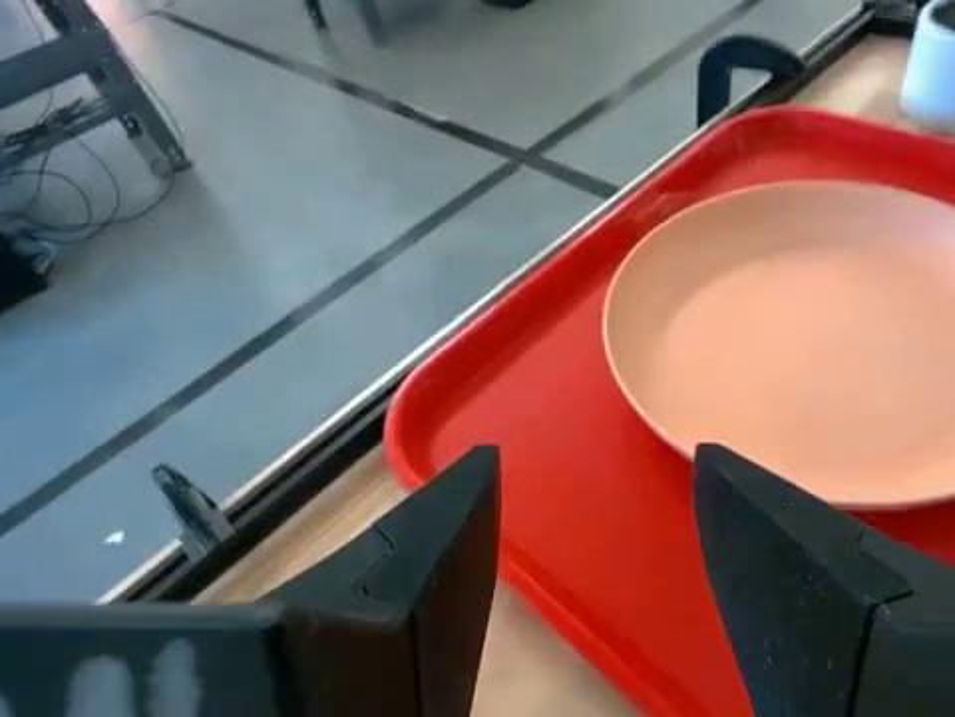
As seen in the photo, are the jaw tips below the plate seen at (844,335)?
yes

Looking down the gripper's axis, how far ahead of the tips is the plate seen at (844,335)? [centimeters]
27.8 centimetres

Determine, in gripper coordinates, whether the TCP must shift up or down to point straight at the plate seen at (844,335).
down

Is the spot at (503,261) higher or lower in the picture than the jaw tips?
higher

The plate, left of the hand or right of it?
right

